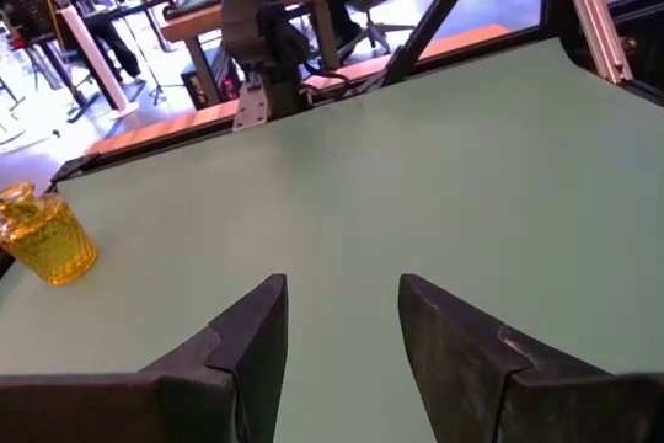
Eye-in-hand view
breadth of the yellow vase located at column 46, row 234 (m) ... 0.069
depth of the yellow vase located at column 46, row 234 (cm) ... 38.6
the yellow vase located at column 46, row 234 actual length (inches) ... 4.2
